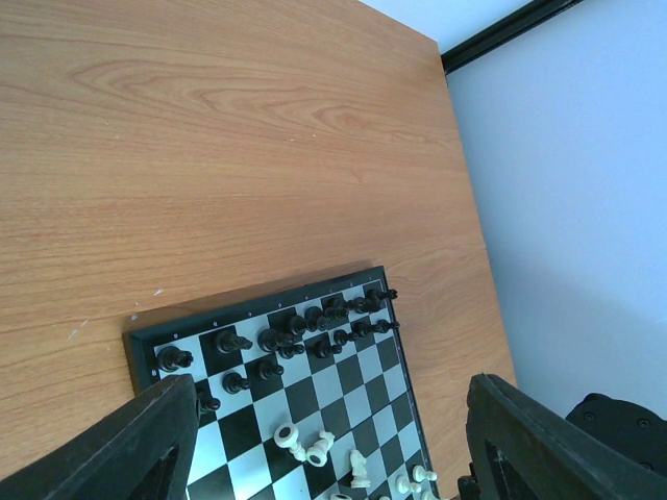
In the pointing direction, the distance still to close between the jaws and the black pawn at pixel [172, 358] is 14.6 centimetres.
In the pointing direction, the distance still to close between the jaws and the board at pixel [355, 395] is 22.9 centimetres.
The black pawn at pixel [172, 358] lies to the gripper's left.
The TCP must translate sideways to align with the board at pixel [355, 395], by 2.3 centimetres to the right.
